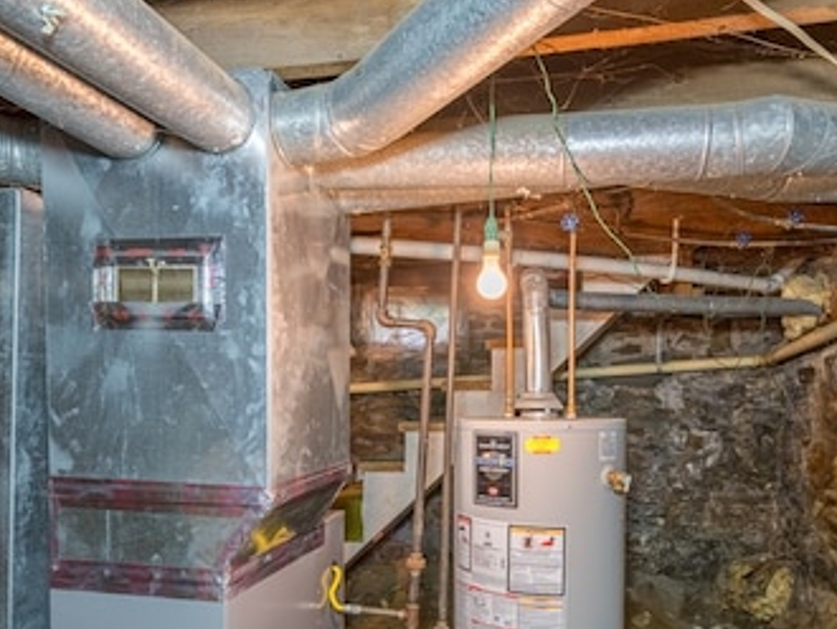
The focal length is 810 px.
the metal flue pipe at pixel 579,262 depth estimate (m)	2.49
